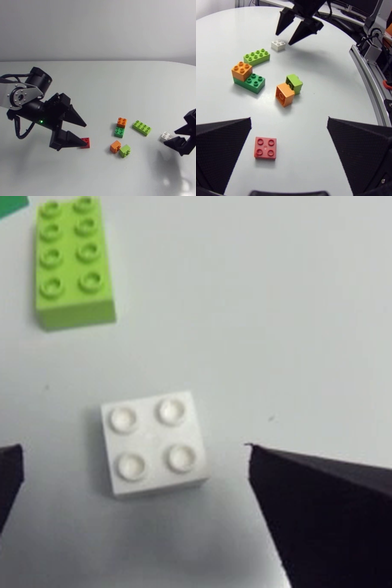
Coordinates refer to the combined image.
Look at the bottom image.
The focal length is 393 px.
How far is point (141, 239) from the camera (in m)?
0.190
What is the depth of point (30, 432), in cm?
14.6
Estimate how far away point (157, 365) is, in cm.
15.9
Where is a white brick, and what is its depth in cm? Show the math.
Location: (154, 442)
Edges: (107, 451), (202, 435)
Apparent size = √((202 − 107)² + (451 − 435)²) = 96 px
Actual size ≈ 3.2 cm
Distance = focal length × actual size ÷ apparent size = 393 × 3.2 ÷ 96 = 13.1 cm
